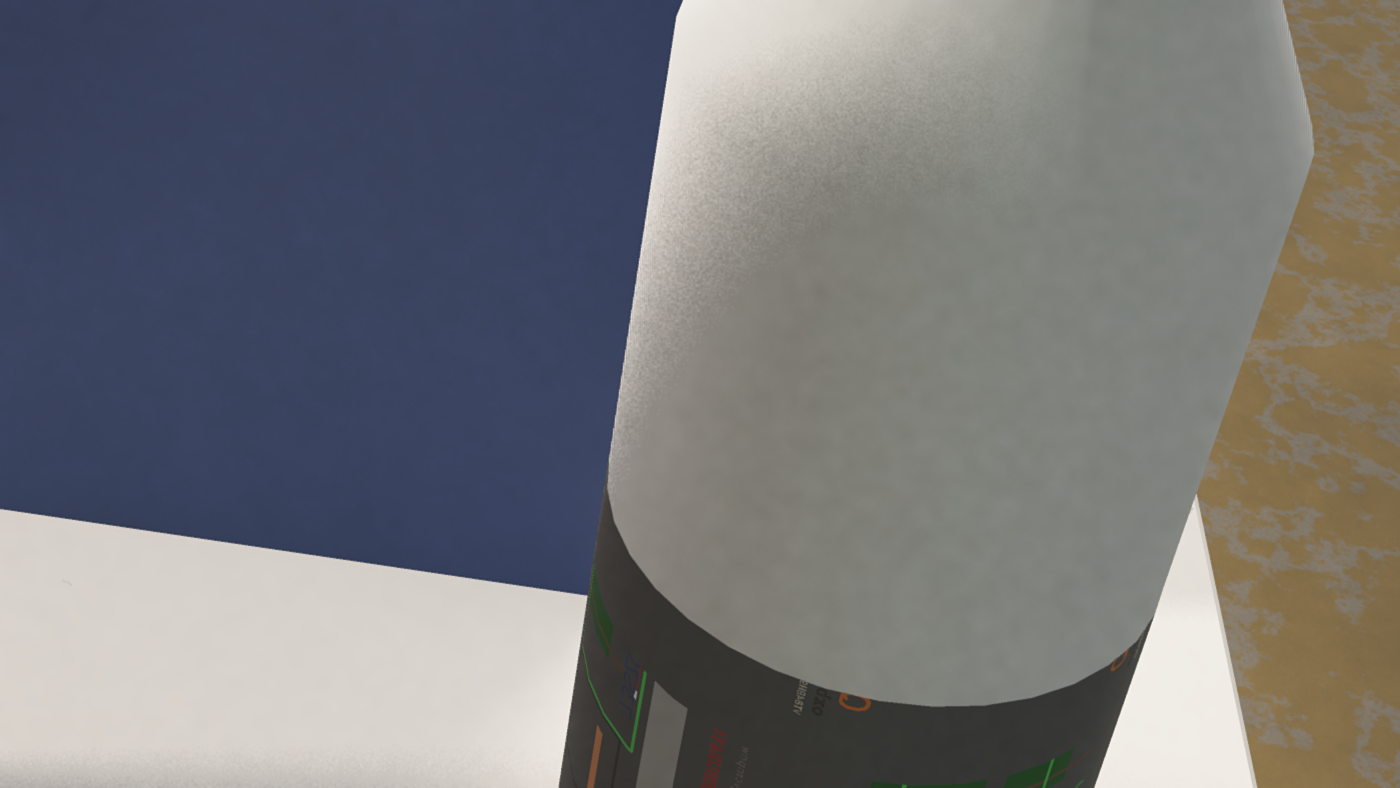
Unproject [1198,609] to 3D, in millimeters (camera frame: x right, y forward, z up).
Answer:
(127, 600, -55)

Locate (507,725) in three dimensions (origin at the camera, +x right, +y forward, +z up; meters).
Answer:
(-0.044, 0.533, -0.075)

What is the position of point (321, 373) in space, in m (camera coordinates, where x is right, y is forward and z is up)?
(-0.086, 0.536, 0.005)

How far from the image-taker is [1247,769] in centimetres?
55.6

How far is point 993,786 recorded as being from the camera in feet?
1.135

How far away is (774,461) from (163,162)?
0.771ft

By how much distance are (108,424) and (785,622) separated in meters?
0.268

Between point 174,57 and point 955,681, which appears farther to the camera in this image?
point 174,57

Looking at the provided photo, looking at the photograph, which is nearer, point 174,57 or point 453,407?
point 174,57

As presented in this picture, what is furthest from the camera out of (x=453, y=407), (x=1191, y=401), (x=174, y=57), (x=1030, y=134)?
(x=453, y=407)

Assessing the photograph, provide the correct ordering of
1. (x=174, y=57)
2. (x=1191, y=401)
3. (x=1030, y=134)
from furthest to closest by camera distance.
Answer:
(x=174, y=57) → (x=1191, y=401) → (x=1030, y=134)

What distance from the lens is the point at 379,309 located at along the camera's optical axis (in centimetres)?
52.4

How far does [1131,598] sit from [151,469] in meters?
0.291

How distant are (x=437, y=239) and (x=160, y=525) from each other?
11.2cm

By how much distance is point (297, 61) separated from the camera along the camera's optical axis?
0.488 metres

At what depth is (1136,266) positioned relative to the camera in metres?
0.290

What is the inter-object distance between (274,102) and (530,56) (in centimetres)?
5.6

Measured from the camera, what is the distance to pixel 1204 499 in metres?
2.025

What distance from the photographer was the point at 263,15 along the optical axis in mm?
482

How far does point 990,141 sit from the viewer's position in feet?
0.930

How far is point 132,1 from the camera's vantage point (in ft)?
1.581

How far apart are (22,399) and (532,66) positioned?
0.502 ft
